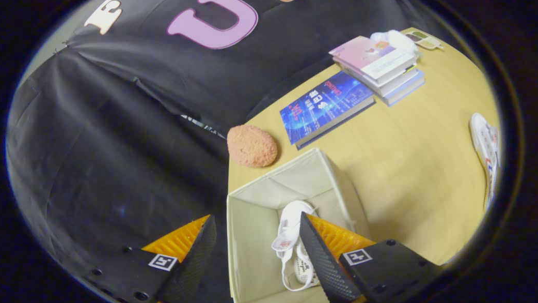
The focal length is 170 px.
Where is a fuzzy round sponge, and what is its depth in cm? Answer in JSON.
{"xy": [251, 145], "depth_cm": 48.4}
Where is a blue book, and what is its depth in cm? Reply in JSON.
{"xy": [326, 106], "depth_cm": 41.2}
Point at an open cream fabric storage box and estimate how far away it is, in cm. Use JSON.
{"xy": [254, 235], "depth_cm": 28.1}
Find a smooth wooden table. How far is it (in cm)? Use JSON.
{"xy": [403, 168], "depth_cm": 24.2}
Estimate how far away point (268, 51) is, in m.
0.55
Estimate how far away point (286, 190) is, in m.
0.31
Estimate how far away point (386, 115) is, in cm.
31.2
